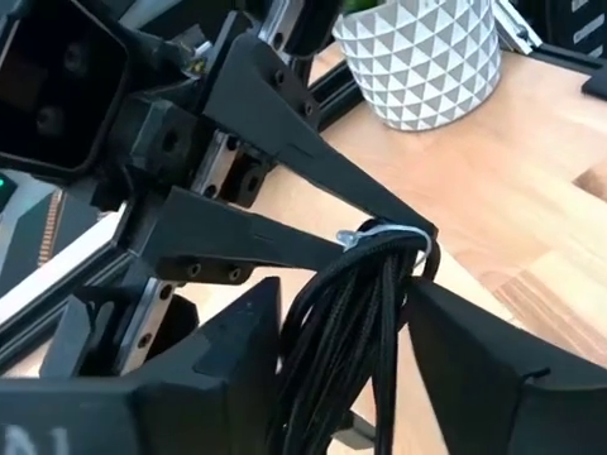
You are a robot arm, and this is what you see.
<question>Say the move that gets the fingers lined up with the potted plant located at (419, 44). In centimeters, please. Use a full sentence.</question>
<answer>The gripper is lined up with the potted plant located at (419, 44) once it moves 8.0cm right and 8.5cm up.</answer>
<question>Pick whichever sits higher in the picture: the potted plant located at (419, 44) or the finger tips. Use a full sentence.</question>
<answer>In the picture, the potted plant located at (419, 44) appears higher than the finger tips.</answer>
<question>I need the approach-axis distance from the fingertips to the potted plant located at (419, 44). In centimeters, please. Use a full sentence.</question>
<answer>Ignoring sideways offset, the potted plant located at (419, 44) is ahead of the fingertips along the tool axis by 26.3cm.</answer>
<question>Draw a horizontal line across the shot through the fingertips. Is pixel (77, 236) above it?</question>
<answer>Yes.</answer>
